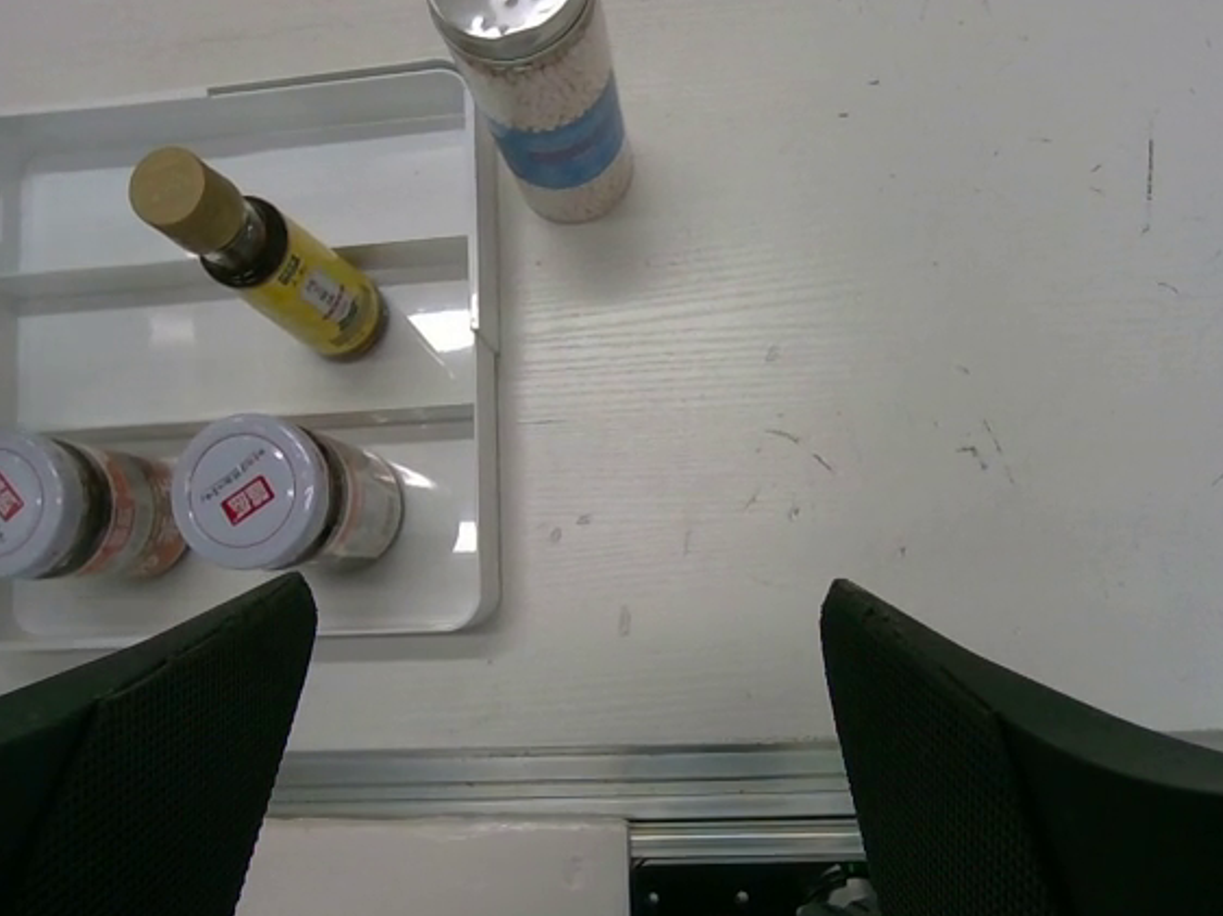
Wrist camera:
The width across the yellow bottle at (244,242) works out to 1.3 in.
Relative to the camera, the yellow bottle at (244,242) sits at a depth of 12.2 in.
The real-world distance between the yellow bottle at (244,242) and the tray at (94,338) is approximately 7.5 in.
